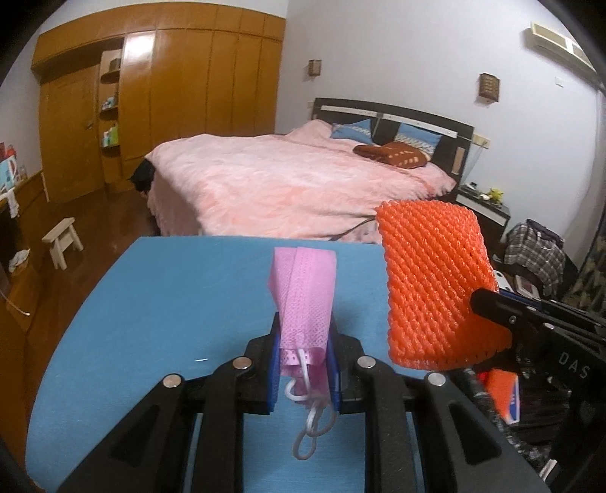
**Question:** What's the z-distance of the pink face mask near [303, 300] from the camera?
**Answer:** 0.114 m

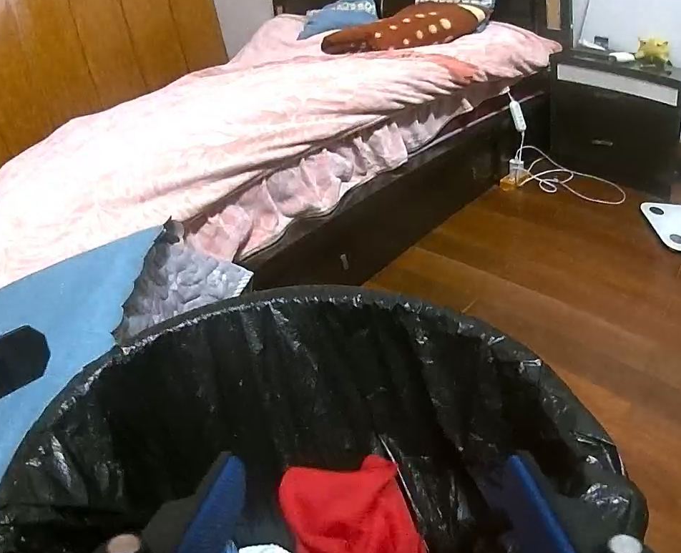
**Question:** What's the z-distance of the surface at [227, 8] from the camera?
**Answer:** 2.972 m

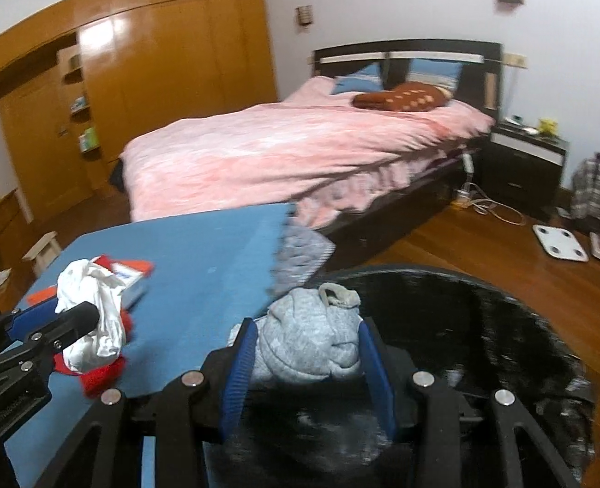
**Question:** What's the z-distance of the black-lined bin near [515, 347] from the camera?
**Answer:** 0.235 m

